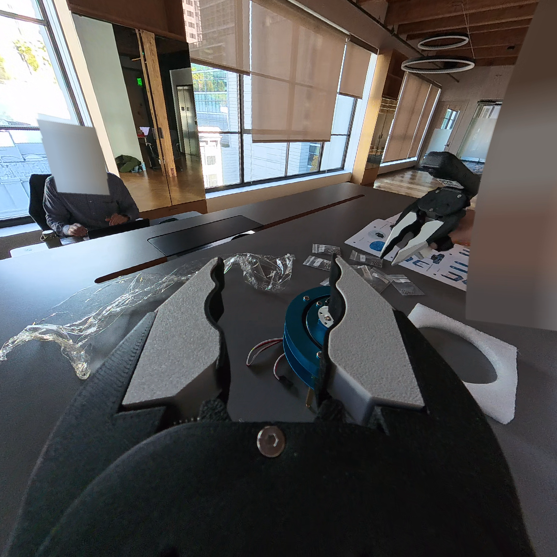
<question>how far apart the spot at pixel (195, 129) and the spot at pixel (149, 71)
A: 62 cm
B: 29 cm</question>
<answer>A</answer>
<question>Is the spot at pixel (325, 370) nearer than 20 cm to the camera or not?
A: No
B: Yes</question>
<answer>B</answer>
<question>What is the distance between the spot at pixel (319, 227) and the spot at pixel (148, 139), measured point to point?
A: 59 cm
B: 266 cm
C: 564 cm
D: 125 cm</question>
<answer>B</answer>
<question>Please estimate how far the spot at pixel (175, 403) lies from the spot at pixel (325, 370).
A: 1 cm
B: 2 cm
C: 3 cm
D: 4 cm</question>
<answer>D</answer>
